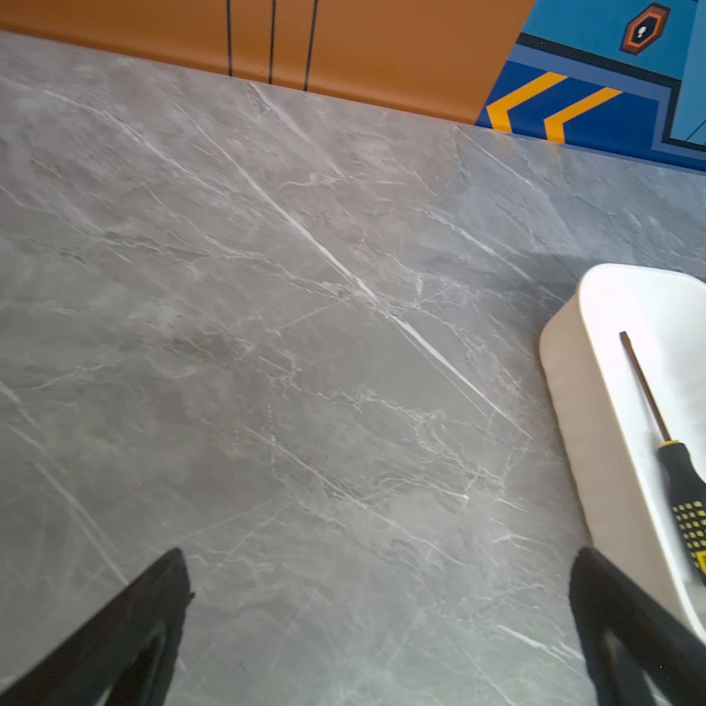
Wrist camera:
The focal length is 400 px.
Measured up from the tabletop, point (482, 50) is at 5.4 centimetres.
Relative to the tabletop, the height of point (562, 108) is 2.0 centimetres.
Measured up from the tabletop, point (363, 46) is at 3.1 centimetres.
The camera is 24.1 centimetres above the tabletop.
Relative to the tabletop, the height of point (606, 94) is 4.4 centimetres.
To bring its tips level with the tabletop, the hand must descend 13.8 centimetres.
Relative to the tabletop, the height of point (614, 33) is 9.9 centimetres.
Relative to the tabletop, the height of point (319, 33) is 3.2 centimetres.
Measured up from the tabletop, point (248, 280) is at 0.0 centimetres.
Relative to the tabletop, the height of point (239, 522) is 0.0 centimetres.
